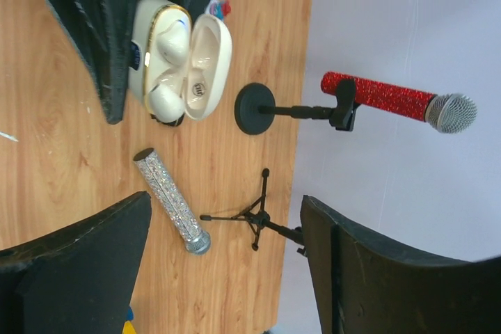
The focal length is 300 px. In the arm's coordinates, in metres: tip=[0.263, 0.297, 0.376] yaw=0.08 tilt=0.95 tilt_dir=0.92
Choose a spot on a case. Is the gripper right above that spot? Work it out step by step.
Case: pixel (195, 80)
Going straight down, the gripper lands at: (56, 135)
Gap right in the picture ≈ 0.003 m
Gap up in the picture ≈ 0.060 m
Picture right, in the arm's axes = (cos(yaw), sin(yaw)) = (cos(0.08), sin(0.08)) = (0.997, 0.080)
Picture up, in the arm's axes = (-sin(yaw), cos(yaw)) = (-0.080, 0.997)
Move = gap right × picture right + gap up × picture up = 0.003 × (0.997, 0.080) + 0.060 × (-0.080, 0.997) = (-0.002, 0.060) m
Target = tip + move = (0.263, 0.297) + (-0.002, 0.060) = (0.261, 0.357) m
Length of the move = √((-0.002)² + 0.060²) = 0.060 m
Lined up (within 0.02 m)? 0.060 ≥ 0.02, so no
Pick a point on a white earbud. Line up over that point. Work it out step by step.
White earbud: pixel (172, 41)
Going straight down, the gripper lands at: (56, 135)
Gap right in the picture ≈ -0.016 m, ignoring height (the point only appears right of the landing spot because of the viewpoint)
Gap up in the picture ≈ 0.076 m
Picture right, in the arm's axes = (cos(yaw), sin(yaw)) = (cos(0.08), sin(0.08)) = (0.997, 0.080)
Picture up, in the arm's axes = (-sin(yaw), cos(yaw)) = (-0.080, 0.997)
Move = gap right × picture right + gap up × picture up = -0.016 × (0.997, 0.080) + 0.076 × (-0.080, 0.997) = (-0.022, 0.074) m
Target = tip + move = (0.263, 0.297) + (-0.022, 0.074) = (0.241, 0.371) m
Length of the move = √((-0.022)² + 0.074²) = 0.077 m
Already lined up (within 0.02 m)? 0.077 ≥ 0.02, so no
